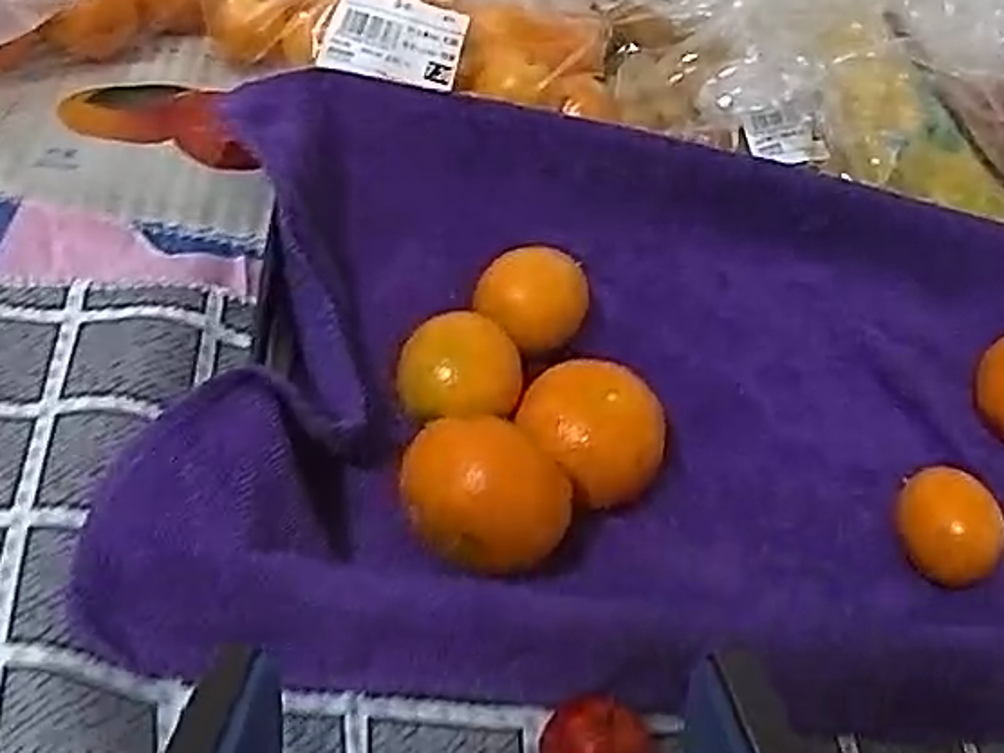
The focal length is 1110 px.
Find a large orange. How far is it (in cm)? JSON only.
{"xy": [457, 367], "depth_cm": 28.9}
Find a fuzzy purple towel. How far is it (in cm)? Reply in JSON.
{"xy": [808, 325], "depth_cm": 38.4}
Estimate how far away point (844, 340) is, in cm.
38.3
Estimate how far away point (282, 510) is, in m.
0.242
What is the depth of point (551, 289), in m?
0.322
